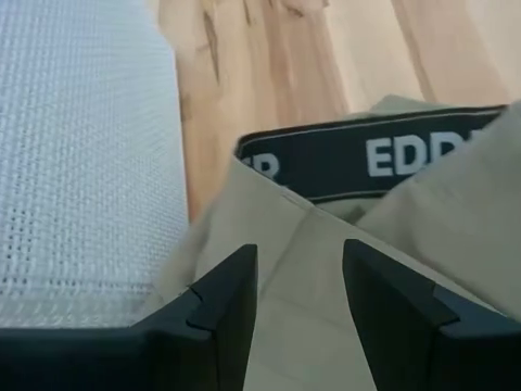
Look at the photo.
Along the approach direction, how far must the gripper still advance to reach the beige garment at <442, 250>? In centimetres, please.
4.1 centimetres
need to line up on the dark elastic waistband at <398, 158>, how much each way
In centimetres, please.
right by 5.9 centimetres / up by 1.1 centimetres
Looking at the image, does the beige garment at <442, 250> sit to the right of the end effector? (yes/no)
yes
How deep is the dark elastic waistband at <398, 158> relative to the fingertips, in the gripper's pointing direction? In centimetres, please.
9.0 centimetres
